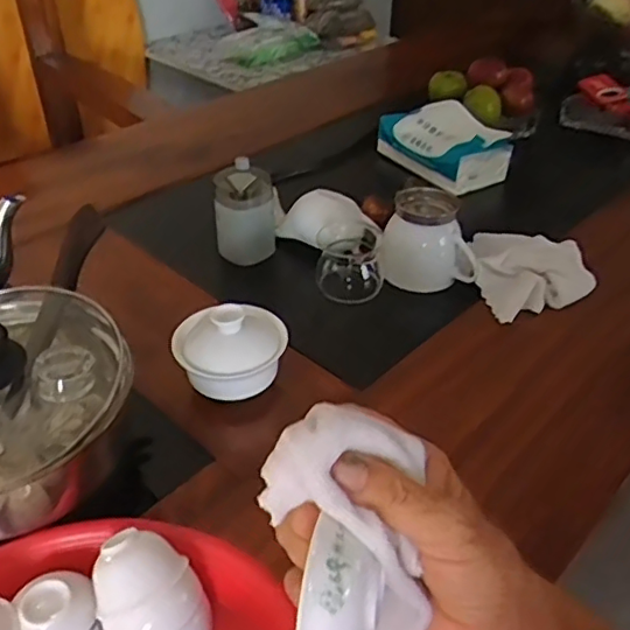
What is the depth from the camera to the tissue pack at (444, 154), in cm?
83.1
